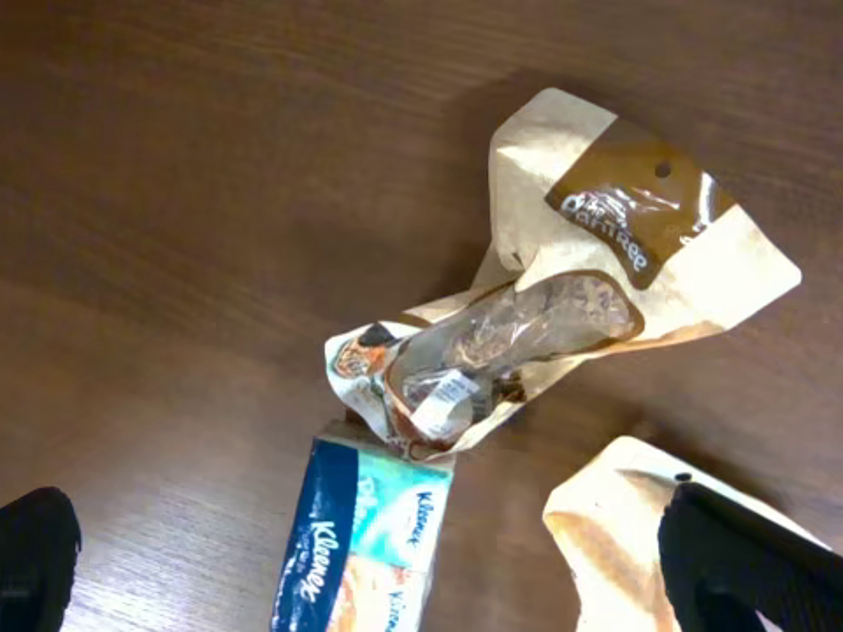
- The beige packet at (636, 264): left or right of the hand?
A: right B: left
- A
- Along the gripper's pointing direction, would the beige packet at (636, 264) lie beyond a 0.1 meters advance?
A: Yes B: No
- A
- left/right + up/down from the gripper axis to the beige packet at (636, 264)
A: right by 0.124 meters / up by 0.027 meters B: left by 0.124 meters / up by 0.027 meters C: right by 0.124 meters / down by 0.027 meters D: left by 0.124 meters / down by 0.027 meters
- C
